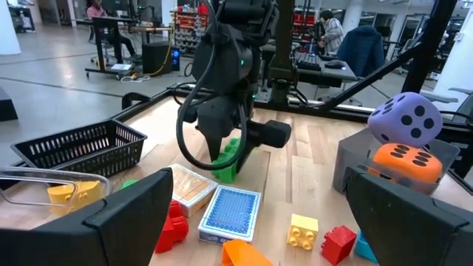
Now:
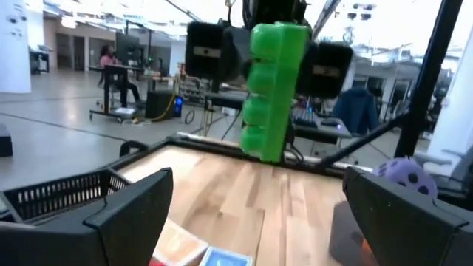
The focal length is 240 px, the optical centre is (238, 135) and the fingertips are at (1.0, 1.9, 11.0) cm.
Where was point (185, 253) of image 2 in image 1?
[196, 192]
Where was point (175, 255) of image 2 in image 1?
[187, 194]
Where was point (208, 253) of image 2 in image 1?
[217, 191]
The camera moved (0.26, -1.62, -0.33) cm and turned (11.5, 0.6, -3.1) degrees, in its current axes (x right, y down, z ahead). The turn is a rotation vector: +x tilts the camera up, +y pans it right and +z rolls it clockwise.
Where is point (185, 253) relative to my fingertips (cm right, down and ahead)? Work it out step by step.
Same point in image 1: (196, 192)
Lens distortion: small
Without the rotation = (196, 192) rotated by (-11.5, -0.6, 3.1) degrees = (186, 244)
Parallax in y = 244 − 253 = -9 px, too small to triangulate
Depth ≈ 32.0 cm
Right of the camera ≈ -7.2 cm
Down from the camera ≈ 15.9 cm
From the fingertips = (right, down, depth) − fingertips = (-7.2, 15.9, 32.0) − (1.0, 1.9, 11.0) = (-8.2, 14.0, 21.0) cm
Would the fingertips close on that exact spot? no
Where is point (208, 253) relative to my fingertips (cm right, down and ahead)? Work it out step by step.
Same point in image 1: (217, 191)
Lens distortion: small
Without the rotation = (217, 191) rotated by (-11.5, -0.6, 3.1) degrees = (208, 244)
Parallax in y = 244 − 253 = -9 px, too small to triangulate
Depth ≈ 32.5 cm
Right of the camera ≈ -4.2 cm
Down from the camera ≈ 16.1 cm
From the fingertips = (right, down, depth) − fingertips = (-4.2, 16.1, 32.5) − (1.0, 1.9, 11.0) = (-5.2, 14.2, 21.5) cm
Would the fingertips close on that exact spot? no
